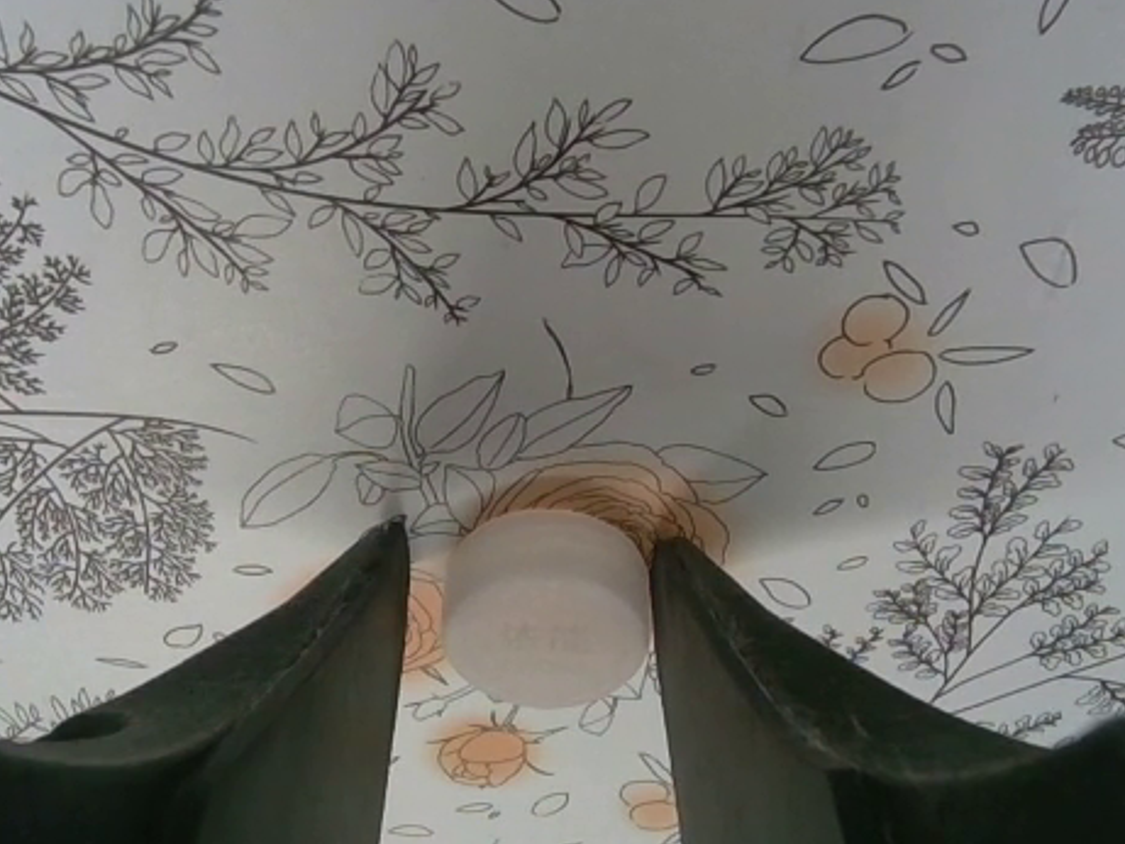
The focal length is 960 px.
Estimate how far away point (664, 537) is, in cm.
14.4
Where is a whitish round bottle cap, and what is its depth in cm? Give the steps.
Position in the image: (547, 618)
Opposite edges: (445, 608), (650, 608)
Apparent size = 650 - 445 = 205 px
Actual size ≈ 3.0 cm
Distance from the camera = focal length × actual size / apparent size = 960 × 3.0 / 205 = 14.0 cm
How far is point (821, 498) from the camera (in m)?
0.14
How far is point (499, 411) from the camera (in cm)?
13.5
